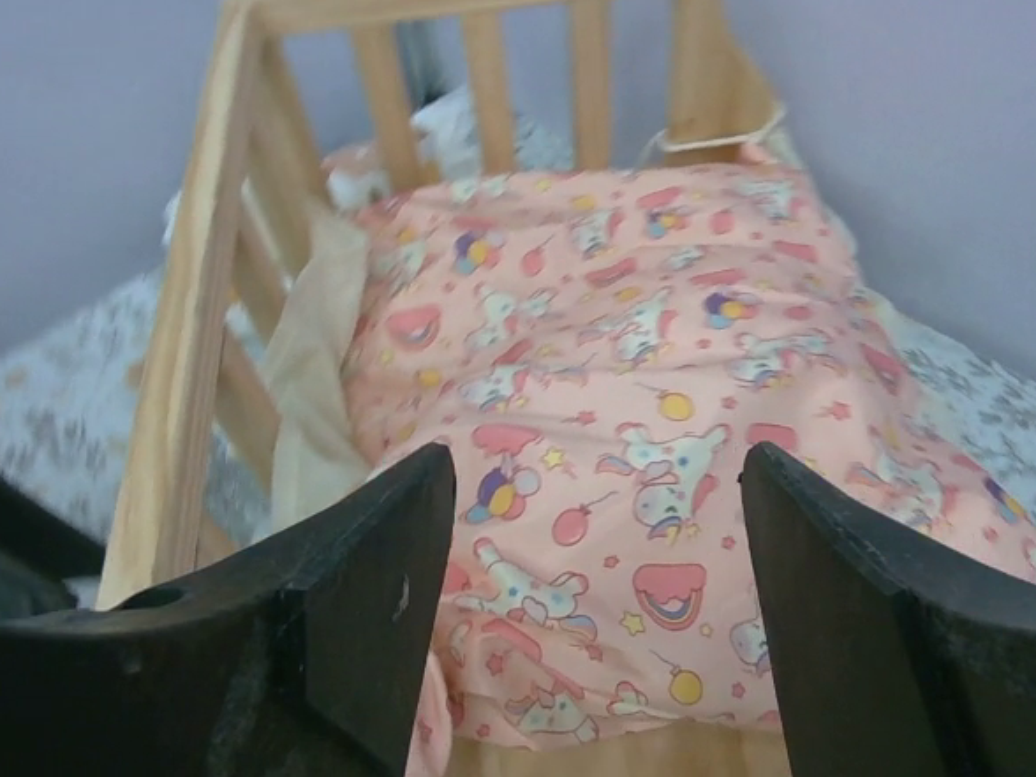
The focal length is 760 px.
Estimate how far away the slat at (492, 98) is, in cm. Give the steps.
Physical size: about 11.3 cm
Edges: (480, 13), (502, 170)
Apparent size = sqrt((502 - 480)^2 + (170 - 13)^2) = 159 px
Distance = focal length * physical size / apparent size = 760 * 11.3 / 159 = 54.0 cm
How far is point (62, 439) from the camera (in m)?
0.616
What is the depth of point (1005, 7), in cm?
48.3
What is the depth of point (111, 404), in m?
0.637
